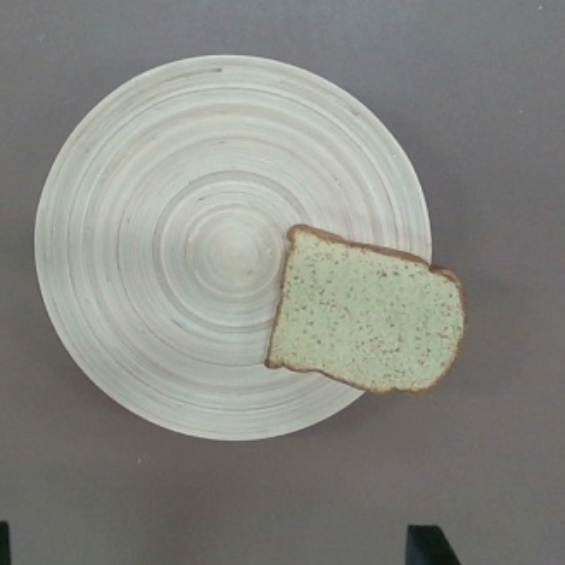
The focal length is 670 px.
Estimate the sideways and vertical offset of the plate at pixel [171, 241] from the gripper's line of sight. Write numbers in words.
Left: six centimetres; up: six centimetres.
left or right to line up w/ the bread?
Right.
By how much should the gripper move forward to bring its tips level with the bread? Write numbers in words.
Thirty-five centimetres.
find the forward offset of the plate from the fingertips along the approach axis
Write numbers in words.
Thirty-eight centimetres.
